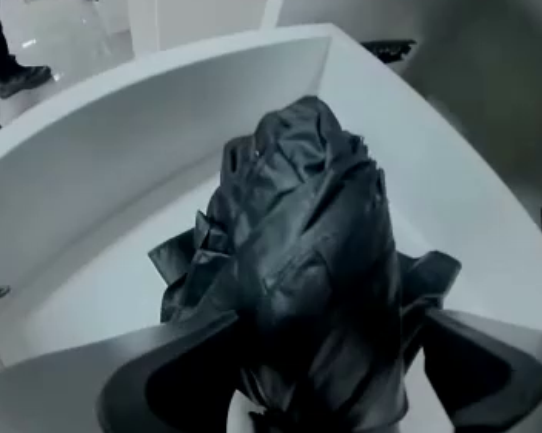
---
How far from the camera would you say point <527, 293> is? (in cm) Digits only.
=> 11.1
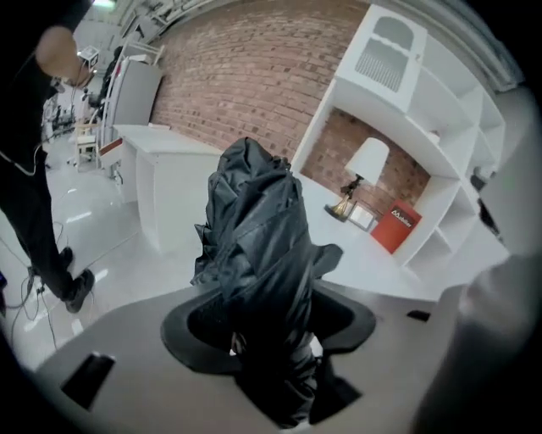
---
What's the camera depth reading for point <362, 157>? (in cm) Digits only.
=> 43.4
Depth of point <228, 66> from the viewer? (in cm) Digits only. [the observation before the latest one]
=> 11.3
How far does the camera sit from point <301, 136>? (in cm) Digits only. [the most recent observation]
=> 70.6
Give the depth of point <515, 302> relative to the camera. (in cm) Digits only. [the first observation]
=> 12.2
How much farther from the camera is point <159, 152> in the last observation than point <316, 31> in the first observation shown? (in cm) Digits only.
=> 31.3
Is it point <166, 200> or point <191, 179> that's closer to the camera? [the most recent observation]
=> point <166, 200>
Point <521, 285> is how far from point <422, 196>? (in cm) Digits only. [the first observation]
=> 11.4
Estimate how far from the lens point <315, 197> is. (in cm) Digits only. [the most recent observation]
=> 70.6
